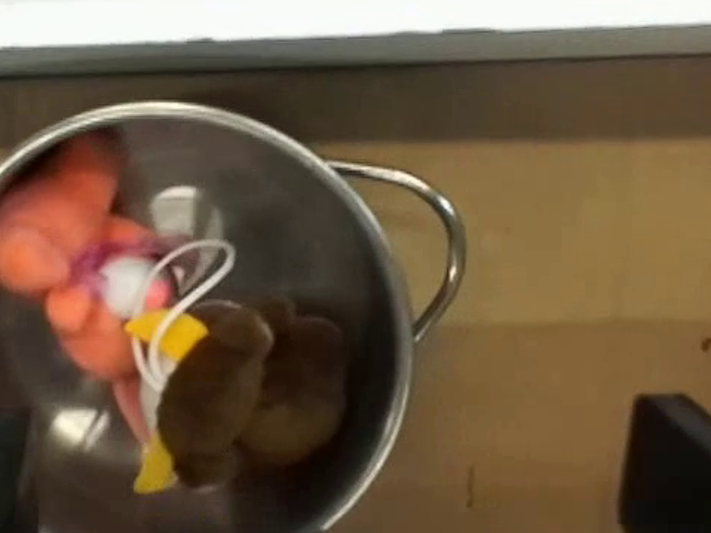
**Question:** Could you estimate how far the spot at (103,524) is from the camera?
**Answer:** 28.1 cm

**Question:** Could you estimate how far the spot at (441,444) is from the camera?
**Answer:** 32.7 cm

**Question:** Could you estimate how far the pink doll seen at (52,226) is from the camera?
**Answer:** 27.2 cm

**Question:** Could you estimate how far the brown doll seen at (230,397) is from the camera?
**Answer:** 26.5 cm

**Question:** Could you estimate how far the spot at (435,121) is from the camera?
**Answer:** 31.0 cm

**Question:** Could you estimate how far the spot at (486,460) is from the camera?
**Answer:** 33.0 cm

